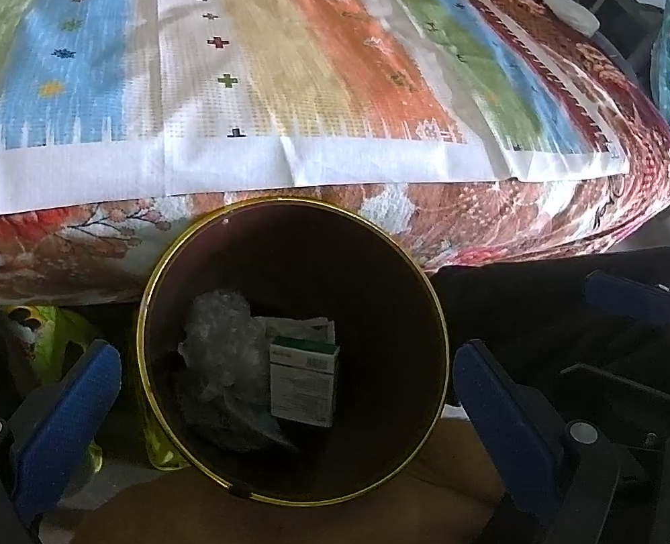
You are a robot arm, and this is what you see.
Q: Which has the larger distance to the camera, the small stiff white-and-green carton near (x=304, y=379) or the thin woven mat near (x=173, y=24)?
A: the small stiff white-and-green carton
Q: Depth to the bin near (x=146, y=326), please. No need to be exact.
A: 26 cm
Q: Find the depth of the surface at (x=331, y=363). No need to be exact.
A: 42 cm
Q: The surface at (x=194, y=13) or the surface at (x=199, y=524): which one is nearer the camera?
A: the surface at (x=199, y=524)
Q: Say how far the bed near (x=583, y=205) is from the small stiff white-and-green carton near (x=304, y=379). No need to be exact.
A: 47 cm
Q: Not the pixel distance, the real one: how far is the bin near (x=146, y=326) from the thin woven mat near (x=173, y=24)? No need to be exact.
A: 29 cm
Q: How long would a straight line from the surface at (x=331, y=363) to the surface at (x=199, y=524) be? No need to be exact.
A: 21 cm
